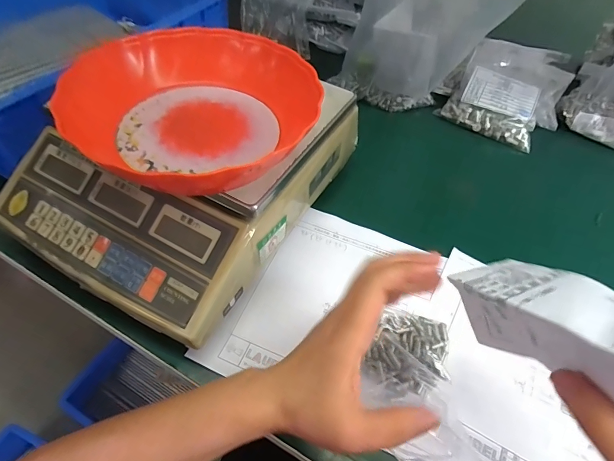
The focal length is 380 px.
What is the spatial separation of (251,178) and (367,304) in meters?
0.140

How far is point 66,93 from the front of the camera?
0.286 meters

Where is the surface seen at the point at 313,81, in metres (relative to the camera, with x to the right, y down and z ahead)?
(0.005, -0.131, 0.332)

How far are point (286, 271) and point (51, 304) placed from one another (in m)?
1.044

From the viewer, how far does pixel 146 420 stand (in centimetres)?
24.2

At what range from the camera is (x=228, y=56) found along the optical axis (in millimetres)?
368

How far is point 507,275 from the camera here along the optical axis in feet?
0.781

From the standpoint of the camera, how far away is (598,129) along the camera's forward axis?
1.829 feet

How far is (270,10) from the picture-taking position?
0.649 metres

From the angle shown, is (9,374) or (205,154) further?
(9,374)

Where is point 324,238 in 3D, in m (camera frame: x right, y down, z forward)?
(0.019, 0.009, 0.427)

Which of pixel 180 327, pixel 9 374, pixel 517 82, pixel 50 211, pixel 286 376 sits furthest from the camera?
pixel 9 374

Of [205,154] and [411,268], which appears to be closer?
[411,268]

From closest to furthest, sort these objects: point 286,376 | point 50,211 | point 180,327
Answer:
point 286,376 < point 180,327 < point 50,211

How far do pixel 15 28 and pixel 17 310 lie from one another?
876mm

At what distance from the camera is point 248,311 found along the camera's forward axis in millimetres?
366

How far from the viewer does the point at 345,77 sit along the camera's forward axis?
1.909ft

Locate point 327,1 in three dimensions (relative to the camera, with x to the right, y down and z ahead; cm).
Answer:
(3.4, -38.9, 64.0)

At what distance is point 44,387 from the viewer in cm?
108.9

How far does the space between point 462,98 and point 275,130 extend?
13.87 inches

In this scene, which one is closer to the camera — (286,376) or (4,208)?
(286,376)

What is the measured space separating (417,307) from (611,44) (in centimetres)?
55.0

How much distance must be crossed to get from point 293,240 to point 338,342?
20.1 cm
